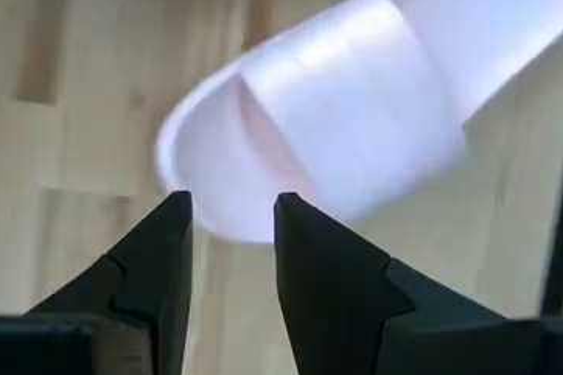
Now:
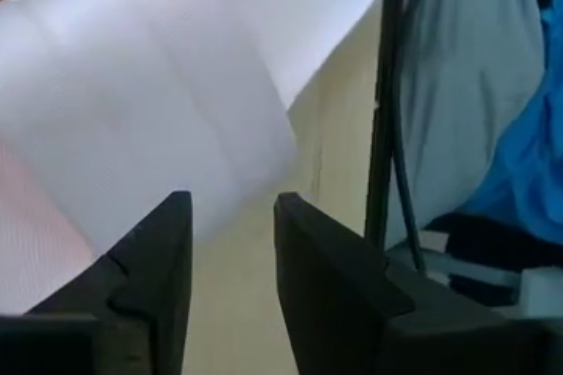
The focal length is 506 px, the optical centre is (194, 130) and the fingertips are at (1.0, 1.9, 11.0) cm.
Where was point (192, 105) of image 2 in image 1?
[389, 110]
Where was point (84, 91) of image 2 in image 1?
[321, 97]
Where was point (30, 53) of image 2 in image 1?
[291, 73]
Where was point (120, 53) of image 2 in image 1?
[345, 75]
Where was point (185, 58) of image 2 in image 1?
[384, 82]
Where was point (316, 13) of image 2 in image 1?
[504, 40]
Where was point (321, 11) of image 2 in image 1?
[509, 38]
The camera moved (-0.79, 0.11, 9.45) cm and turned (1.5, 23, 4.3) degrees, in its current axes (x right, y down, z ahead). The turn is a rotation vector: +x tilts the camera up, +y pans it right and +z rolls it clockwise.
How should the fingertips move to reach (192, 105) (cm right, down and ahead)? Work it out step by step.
Same point in image 1: (389, 110)
Lens distortion: small
With the camera's turn undone = (389, 110) rotated by (-1.5, -23, -4.3) degrees = (176, 118)
Shift in x = 176 − 192 = -16 px
Pixels from centre = 176 − 194 = -18 px
Depth = (focal length × move right − pixels from centre × move ahead) ÷ shift = (506 × (-0.79) − (-18) × 9.45) ÷ (-16) = (-399.74 − (-170.1)) ÷ (-16) = -229.64 ÷ (-16) = 14.4 cm
Right of the camera = (x − centre x) × depth ÷ focal length = (192 − 194) × 14.4 ÷ 506 = -0.1 cm
Down from the camera = (y − centre y) × depth ÷ focal length = (105 − 130) × 14.4 ÷ 506 = -0.7 cm
From the fingertips = (right, down, depth) − fingertips = (-0.1, -0.7, 14.4) − (1.0, 1.9, 11.0) = (-1.1, -2.6, 3.4) cm
Between the fingers? no
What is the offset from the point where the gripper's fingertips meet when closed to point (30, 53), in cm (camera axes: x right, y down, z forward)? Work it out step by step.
Same point in image 1: (291, 73)
Lens distortion: small
With the camera's turn undone = (291, 73) rotated by (-1.5, -23, -4.3) degrees = (81, 87)
Shift in x = 81 − 30 = 51 px
Pixels from centre = 81 − 194 = -113 px
Depth = (focal length × move right − pixels from centre × move ahead) ÷ shift = (506 × (-0.79) − (-113) × 9.45) ÷ 51 = (-399.74 − (-1067.85)) ÷ 51 = 668.11 ÷ 51 = 13.1 cm
Right of the camera = (x − centre x) × depth ÷ focal length = (30 − 194) × 13.1 ÷ 506 = -4.2 cm
Down from the camera = (y − centre y) × depth ÷ focal length = (53 − 130) × 13.1 ÷ 506 = -2.0 cm
From the fingertips = (right, down, depth) − fingertips = (-4.2, -2.0, 13.1) − (1.0, 1.9, 11.0) = (-5.2, -3.9, 2.1) cm
Between the fingers? no
